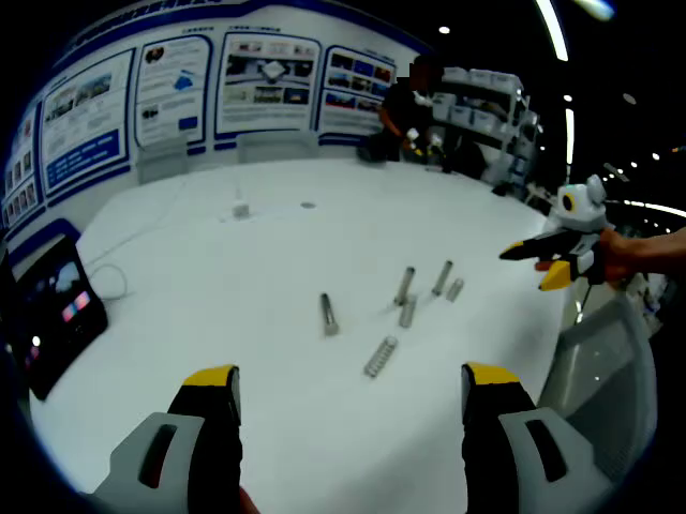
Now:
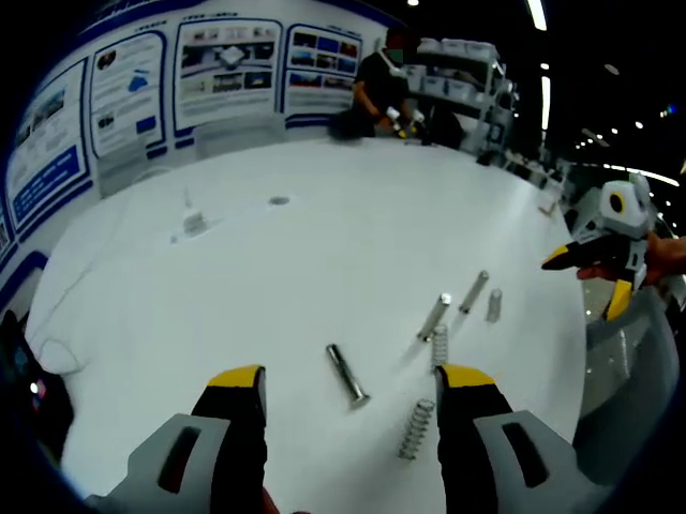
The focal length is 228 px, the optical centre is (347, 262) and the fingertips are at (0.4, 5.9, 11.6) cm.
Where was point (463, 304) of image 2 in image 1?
[435, 288]
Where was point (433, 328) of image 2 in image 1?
[404, 294]
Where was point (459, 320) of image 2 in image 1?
[430, 298]
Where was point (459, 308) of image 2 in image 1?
[431, 290]
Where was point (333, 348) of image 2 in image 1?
[324, 296]
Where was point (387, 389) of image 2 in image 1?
[362, 328]
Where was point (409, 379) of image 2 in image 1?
[381, 325]
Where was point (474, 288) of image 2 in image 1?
[442, 275]
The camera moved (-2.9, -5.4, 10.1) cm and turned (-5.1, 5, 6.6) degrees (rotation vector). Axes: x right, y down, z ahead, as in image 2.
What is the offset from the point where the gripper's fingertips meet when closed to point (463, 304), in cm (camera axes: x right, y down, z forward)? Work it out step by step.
Match in image 1: (435, 288)
Lens distortion: too large to triangulate
Estimated depth ≈ 23.6 cm
Right of the camera ≈ 13.4 cm
Down from the camera ≈ 4.9 cm
Offset = (right, down, depth) - fingertips = (13.4, 4.9, 23.6) - (0.4, 5.9, 11.6) = (13.0, -1.0, 12.0) cm
Between the fingers? no
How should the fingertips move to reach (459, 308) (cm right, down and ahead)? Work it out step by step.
Match in image 1: (431, 290)
Lens distortion: too large to triangulate
Estimated depth ≈ 24.3 cm
Right of the camera ≈ 13.3 cm
Down from the camera ≈ 5.5 cm
Offset = (right, down, depth) - fingertips = (13.3, 5.5, 24.3) - (0.4, 5.9, 11.6) = (12.9, -0.4, 12.7) cm
Between the fingers? no
